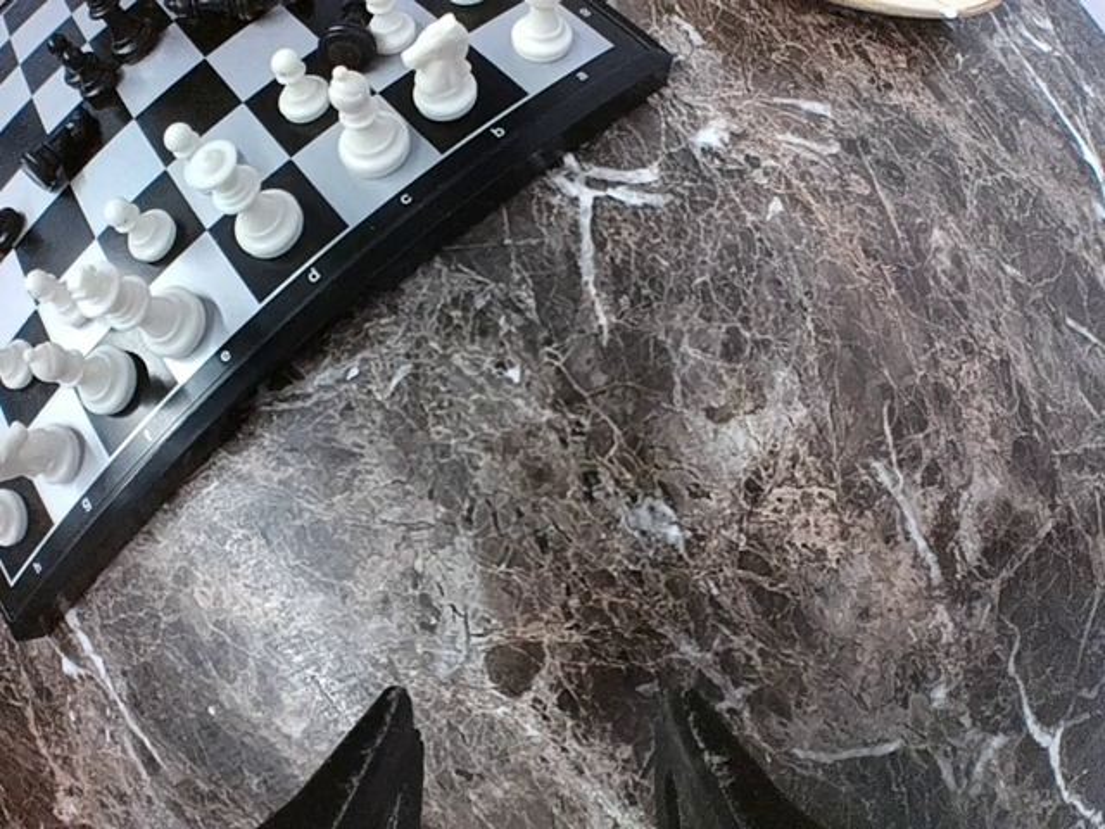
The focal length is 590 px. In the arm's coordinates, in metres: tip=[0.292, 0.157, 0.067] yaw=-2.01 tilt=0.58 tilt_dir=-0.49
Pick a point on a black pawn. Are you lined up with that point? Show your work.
Black pawn: pixel (135, 35)
Where the gripper would land: (532, 639)
Gap right in the picture ≈ -0.140 m
Gap up in the picture ≈ 0.192 m
Picture right, in the arm's axes = (cos(yaw), sin(yaw)) = (cos(-2.01), sin(-2.01)) = (-0.425, -0.905)
Picture up, in the arm's axes = (-sin(yaw), cos(yaw)) = (0.905, -0.425)
Move = gap right · picture right + gap up · picture up = -0.140 · (-0.425, -0.905) + 0.192 · (0.905, -0.425) = (0.233, 0.045) m
Goal = tip + move = (0.292, 0.157) + (0.233, 0.045) = (0.525, 0.202) m
Length of the move = √(0.233² + 0.045²) = 0.237 m
Lined up (within 0.02 m)? 0.237 ≥ 0.02, so no
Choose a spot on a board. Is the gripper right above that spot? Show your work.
Board: pixel (204, 78)
Where the gripper would land: (532, 639)
Gap right in the picture ≈ -0.107 m
Gap up in the picture ≈ 0.169 m
Picture right, in the arm's axes = (cos(yaw), sin(yaw)) = (cos(-2.01), sin(-2.01)) = (-0.425, -0.905)
Picture up, in the arm's axes = (-sin(yaw), cos(yaw)) = (0.905, -0.425)
Move = gap right · picture right + gap up · picture up = -0.107 · (-0.425, -0.905) + 0.169 · (0.905, -0.425) = (0.198, 0.025) m
Goal = tip + move = (0.292, 0.157) + (0.198, 0.025) = (0.490, 0.182) m
Length of the move = √(0.198² + 0.025²) = 0.200 m
Lined up (within 0.02 m)? 0.200 ≥ 0.02, so no
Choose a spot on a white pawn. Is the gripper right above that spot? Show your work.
White pawn: pixel (301, 104)
Where the gripper would land: (532, 639)
Gap right in the picture ≈ -0.066 m
Gap up in the picture ≈ 0.147 m
Picture right, in the arm's axes = (cos(yaw), sin(yaw)) = (cos(-2.01), sin(-2.01)) = (-0.425, -0.905)
Picture up, in the arm's axes = (-sin(yaw), cos(yaw)) = (0.905, -0.425)
Move = gap right · picture right + gap up · picture up = -0.066 · (-0.425, -0.905) + 0.147 · (0.905, -0.425) = (0.161, -0.003) m
Goal = tip + move = (0.292, 0.157) + (0.161, -0.003) = (0.453, 0.154) m
Length of the move = √(0.161² + (-0.003)²) = 0.161 m
Lined up (within 0.02 m)? 0.161 ≥ 0.02, so no
